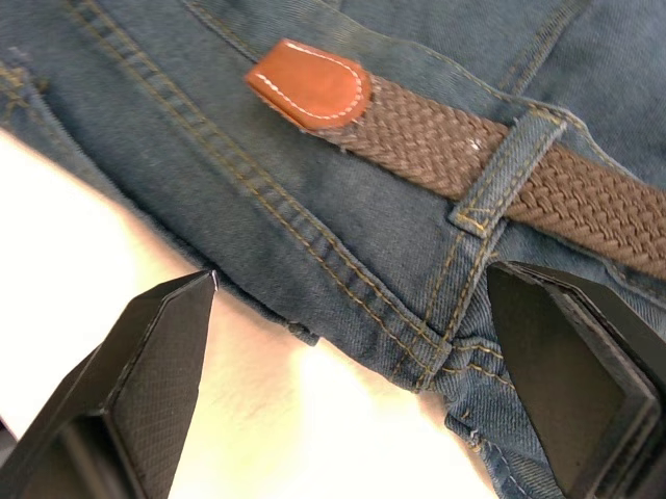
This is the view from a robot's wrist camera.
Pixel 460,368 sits 11.1 centimetres from the camera.
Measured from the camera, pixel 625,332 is 6.2 centimetres away.
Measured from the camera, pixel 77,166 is 12.6 centimetres away.
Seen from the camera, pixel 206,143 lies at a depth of 12.5 centimetres.
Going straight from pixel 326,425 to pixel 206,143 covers 9.9 centimetres.
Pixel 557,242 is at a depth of 12.1 centimetres.
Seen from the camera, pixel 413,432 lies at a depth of 13.4 centimetres.
